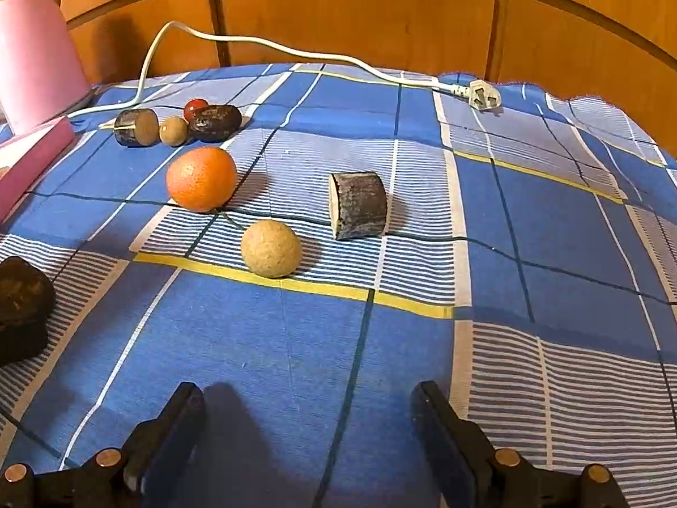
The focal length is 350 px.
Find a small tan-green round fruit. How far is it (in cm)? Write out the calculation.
Position in the image: (271, 248)
Opposite edges: (241, 248), (301, 248)
Size in the image = 301 − 241 = 60 px
Actual size ≈ 2.7 cm
Depth = focal length × actual size / size in the image = 350 × 2.7 / 60 = 15.8 cm
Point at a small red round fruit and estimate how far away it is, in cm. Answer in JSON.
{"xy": [195, 104], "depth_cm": 27.3}
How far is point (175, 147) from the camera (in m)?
0.26
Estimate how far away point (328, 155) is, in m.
0.23
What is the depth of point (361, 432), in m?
0.11
